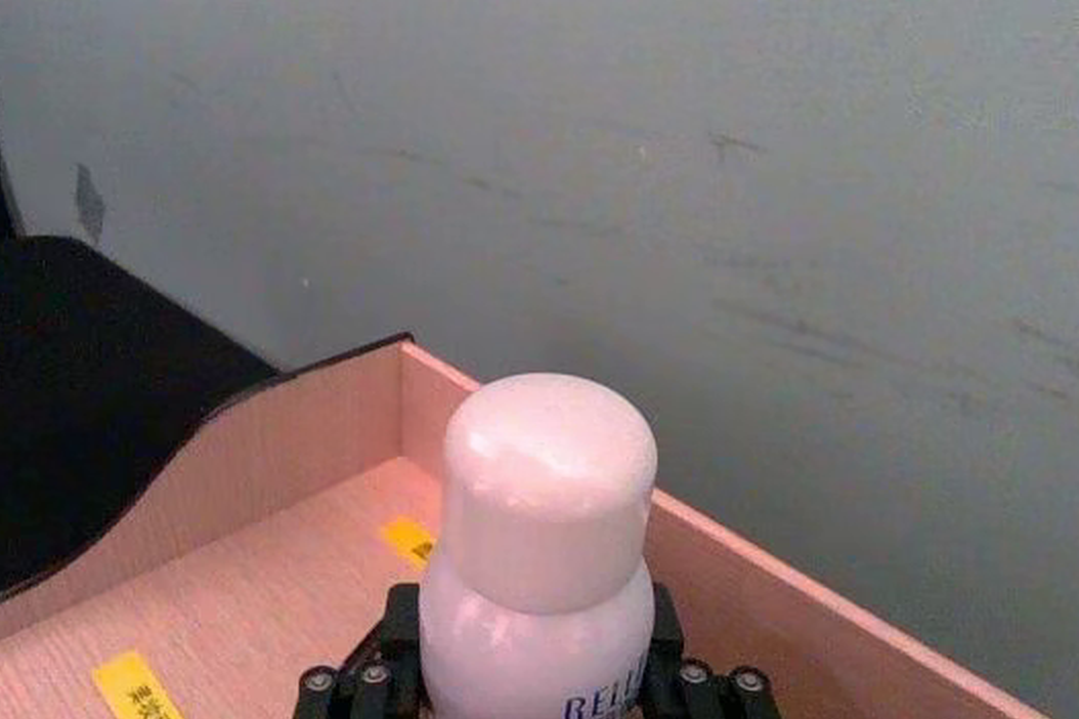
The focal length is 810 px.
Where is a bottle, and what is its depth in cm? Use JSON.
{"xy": [533, 595], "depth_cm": 12.3}
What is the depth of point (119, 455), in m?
0.48
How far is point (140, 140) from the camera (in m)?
0.61
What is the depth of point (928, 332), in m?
0.26
